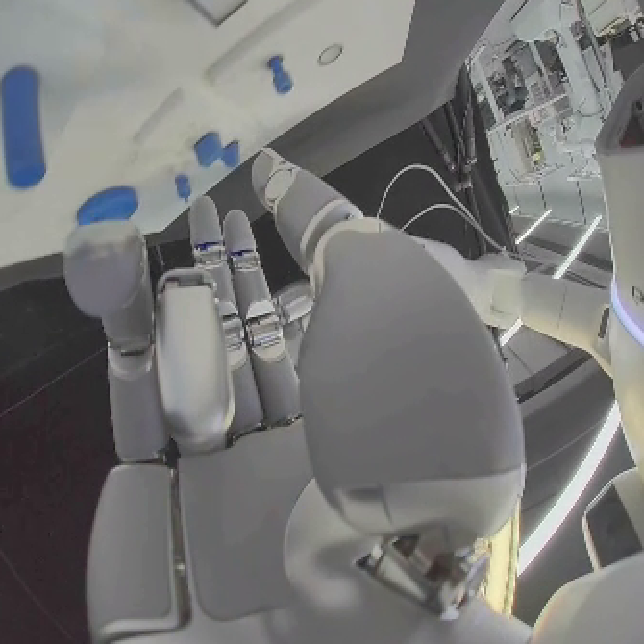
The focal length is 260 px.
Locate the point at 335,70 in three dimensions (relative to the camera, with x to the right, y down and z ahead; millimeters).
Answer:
(14, -180, 185)

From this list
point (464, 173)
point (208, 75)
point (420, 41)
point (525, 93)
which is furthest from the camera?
point (525, 93)

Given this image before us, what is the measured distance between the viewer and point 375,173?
69.2cm

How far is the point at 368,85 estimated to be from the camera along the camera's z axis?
0.830 feet

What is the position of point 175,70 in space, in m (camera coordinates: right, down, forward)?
(-0.084, -0.112, 0.102)

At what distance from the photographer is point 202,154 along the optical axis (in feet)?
0.589

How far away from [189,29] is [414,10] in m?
0.180

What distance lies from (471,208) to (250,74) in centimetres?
69.1

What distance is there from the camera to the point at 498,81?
1.969 metres

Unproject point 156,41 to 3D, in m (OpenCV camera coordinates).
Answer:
(-0.082, -0.107, 0.077)

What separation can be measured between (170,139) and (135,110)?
49 mm

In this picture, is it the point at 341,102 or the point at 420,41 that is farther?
the point at 341,102

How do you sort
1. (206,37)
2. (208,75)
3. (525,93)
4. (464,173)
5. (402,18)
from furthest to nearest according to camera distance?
1. (525,93)
2. (464,173)
3. (402,18)
4. (208,75)
5. (206,37)

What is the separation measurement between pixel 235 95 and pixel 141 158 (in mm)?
87

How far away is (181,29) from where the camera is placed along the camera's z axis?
0.080 m

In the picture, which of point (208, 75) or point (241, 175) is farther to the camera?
point (241, 175)

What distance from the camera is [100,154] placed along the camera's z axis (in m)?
0.120

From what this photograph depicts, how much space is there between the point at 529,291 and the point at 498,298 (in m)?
0.063

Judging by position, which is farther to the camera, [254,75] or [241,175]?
[241,175]

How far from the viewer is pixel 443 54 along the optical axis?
0.794 ft

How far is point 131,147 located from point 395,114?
45.5cm

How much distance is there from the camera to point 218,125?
0.178 meters

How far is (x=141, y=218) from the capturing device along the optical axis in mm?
249
